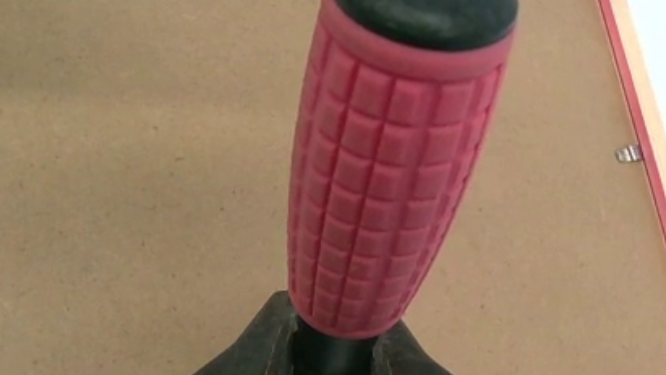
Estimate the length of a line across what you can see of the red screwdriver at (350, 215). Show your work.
Actual span ≈ 2.1 cm
Edge pixels: (291, 201), (443, 239)
Span in pixels = √((443 - 291)² + (239 - 201)²) = 157 px
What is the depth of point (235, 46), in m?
0.231
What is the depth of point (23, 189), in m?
0.185
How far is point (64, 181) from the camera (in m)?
0.191
